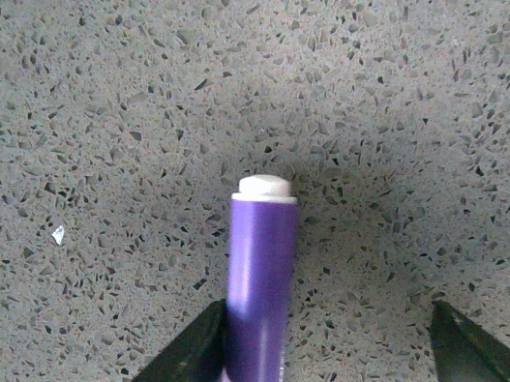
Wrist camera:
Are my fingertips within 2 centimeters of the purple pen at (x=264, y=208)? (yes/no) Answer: no
